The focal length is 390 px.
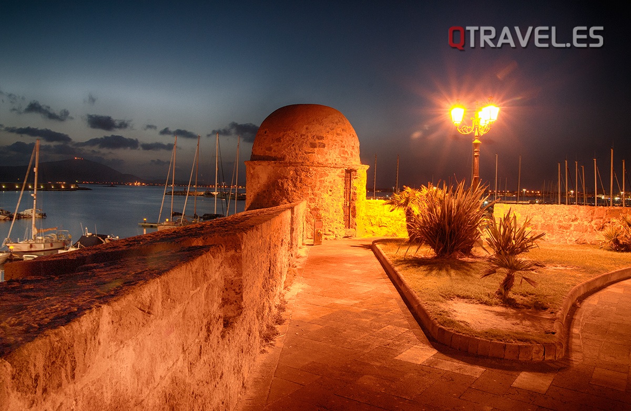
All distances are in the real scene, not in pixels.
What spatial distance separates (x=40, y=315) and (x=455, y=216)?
8812 millimetres

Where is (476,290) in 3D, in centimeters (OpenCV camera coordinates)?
(256, 136, 621)

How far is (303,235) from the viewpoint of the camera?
504 inches

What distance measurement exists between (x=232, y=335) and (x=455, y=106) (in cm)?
914

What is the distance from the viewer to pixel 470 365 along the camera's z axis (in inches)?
154

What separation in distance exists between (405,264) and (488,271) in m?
2.50

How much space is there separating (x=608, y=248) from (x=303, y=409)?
39.9 feet

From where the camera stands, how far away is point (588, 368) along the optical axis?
12.7 feet

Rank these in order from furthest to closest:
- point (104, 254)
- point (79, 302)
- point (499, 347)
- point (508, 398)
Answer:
point (499, 347)
point (508, 398)
point (104, 254)
point (79, 302)

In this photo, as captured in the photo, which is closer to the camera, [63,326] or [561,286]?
[63,326]

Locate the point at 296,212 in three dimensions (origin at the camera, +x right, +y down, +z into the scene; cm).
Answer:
(-45, 17, 926)

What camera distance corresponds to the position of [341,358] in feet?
13.0

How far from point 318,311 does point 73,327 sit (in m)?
4.63

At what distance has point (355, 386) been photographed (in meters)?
3.43

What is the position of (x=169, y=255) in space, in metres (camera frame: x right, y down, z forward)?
(-0.82, 0.28, 2.21)

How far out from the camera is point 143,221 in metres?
75.4

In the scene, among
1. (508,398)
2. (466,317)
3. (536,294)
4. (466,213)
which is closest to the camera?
(508,398)

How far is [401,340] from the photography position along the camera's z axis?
4.51 meters

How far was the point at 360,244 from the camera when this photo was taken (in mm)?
12781

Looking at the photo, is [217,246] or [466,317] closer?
[217,246]

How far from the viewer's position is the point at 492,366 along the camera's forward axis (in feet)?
12.8

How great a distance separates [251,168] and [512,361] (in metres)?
11.5

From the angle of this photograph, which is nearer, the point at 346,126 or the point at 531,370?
the point at 531,370
